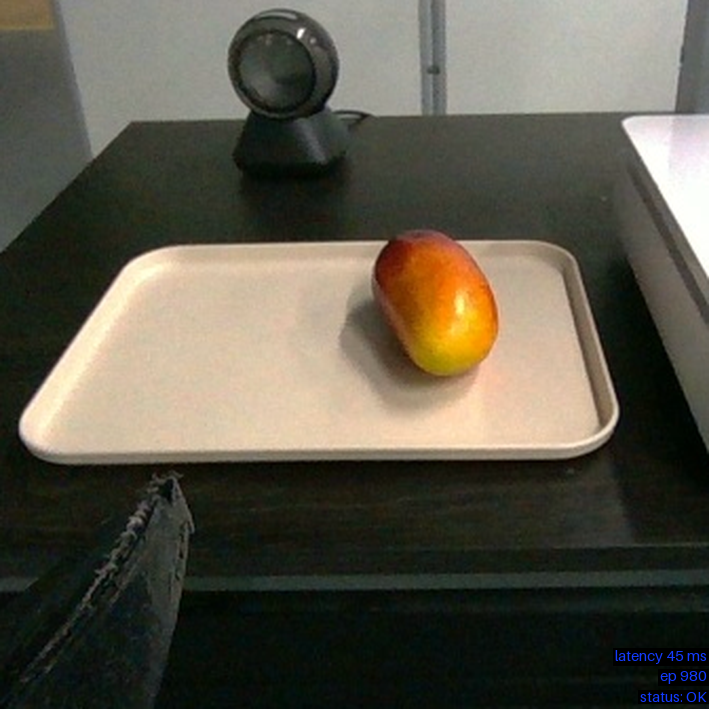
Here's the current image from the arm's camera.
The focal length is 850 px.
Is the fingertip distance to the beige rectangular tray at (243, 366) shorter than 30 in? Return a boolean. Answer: true
